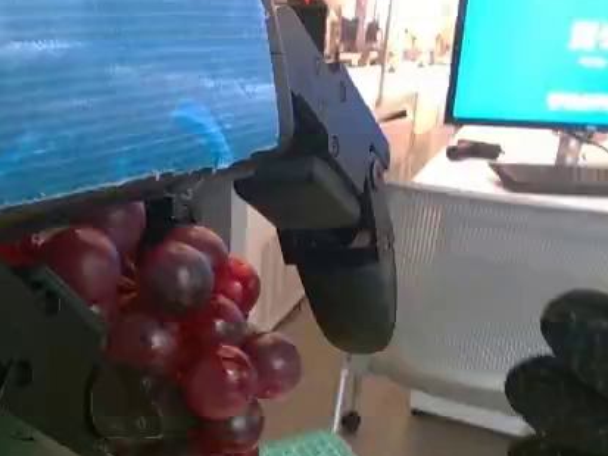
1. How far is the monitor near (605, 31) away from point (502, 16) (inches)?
9 in
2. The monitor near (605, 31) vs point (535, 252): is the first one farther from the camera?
Yes
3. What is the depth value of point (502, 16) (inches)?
51 in
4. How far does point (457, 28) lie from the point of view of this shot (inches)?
52 in
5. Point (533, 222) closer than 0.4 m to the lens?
No
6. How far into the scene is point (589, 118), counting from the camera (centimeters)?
134 cm
